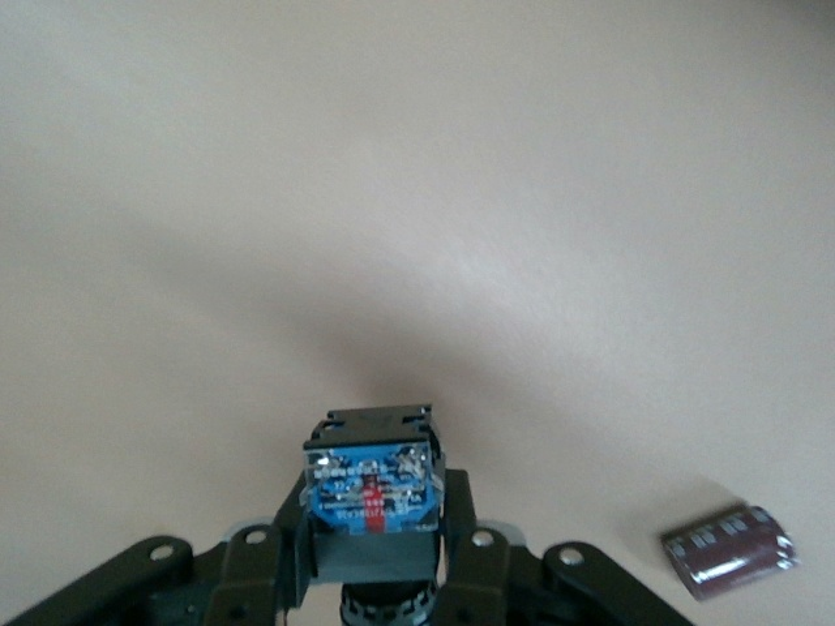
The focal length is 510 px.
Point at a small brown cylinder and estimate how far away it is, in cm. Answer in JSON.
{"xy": [731, 552], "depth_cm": 24.4}
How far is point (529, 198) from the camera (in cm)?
26.6
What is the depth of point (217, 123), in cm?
27.5
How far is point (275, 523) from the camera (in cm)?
12.6
